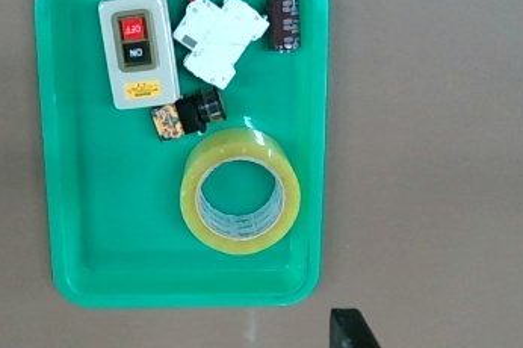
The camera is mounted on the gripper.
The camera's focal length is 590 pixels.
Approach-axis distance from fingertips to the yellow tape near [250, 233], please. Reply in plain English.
In the pointing direction, the distance still to close between the jaws and the yellow tape near [250, 233] is 38.3 centimetres.
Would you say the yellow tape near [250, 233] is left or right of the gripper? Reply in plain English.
With the gripper as reference, the yellow tape near [250, 233] sits to the right.
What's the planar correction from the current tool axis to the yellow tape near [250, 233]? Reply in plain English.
In the gripper's frame, pointing the fingers straight at the yellow tape near [250, 233] calls for a shift of 6.0 centimetres to the right and 9.8 centimetres down.
